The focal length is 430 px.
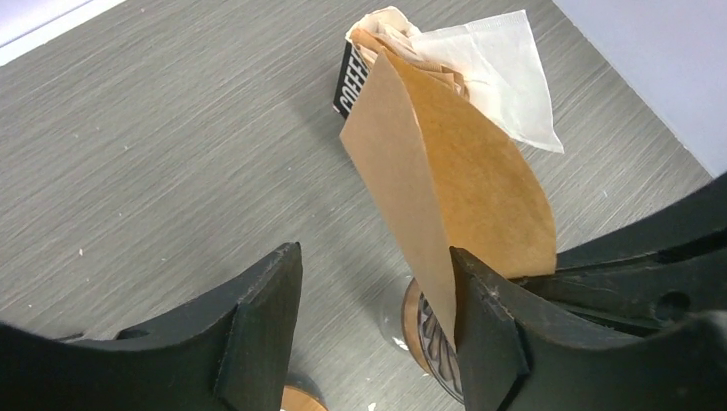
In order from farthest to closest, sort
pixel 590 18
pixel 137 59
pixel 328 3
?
pixel 590 18 > pixel 328 3 > pixel 137 59

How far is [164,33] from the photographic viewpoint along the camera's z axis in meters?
0.487

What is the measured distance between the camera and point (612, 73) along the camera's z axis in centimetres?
56.2

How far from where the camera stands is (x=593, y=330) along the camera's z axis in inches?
2.91

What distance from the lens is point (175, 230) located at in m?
0.442

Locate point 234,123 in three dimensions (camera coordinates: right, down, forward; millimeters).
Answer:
(-140, -89, 475)

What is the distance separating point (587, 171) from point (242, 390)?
53.5cm

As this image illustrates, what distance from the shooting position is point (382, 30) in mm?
389

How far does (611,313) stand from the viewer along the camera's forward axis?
11.7cm

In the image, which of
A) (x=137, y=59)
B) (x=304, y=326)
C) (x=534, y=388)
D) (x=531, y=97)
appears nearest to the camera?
(x=534, y=388)

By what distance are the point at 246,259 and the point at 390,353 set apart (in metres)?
0.176

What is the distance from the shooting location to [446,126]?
131mm

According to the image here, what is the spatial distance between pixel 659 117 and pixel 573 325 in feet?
2.030

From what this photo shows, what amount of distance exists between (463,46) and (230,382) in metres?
0.306

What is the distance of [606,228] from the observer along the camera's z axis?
0.509 metres

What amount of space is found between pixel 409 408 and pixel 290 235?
213 millimetres

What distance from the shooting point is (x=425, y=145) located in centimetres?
13.1

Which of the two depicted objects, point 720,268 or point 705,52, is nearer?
point 720,268

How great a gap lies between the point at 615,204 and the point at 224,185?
46.0 cm

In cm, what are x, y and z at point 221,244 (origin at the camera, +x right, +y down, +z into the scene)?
(-14.4, 4.0, 44.5)

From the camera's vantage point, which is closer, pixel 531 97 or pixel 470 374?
pixel 470 374

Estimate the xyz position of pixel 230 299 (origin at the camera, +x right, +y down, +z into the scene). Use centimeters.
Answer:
(-2.9, 2.0, 9.5)

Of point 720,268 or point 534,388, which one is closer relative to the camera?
point 534,388
